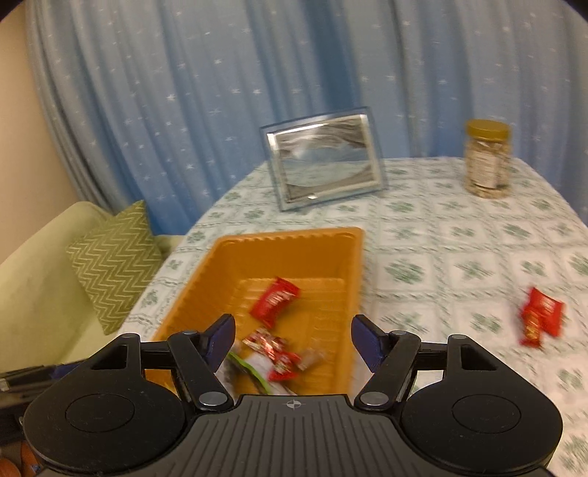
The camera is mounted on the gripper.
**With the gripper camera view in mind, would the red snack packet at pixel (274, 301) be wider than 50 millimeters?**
Nope

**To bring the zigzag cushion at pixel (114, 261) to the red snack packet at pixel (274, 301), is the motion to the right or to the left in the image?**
Right

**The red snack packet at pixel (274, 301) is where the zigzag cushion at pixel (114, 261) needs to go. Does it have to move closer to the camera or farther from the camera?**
Closer

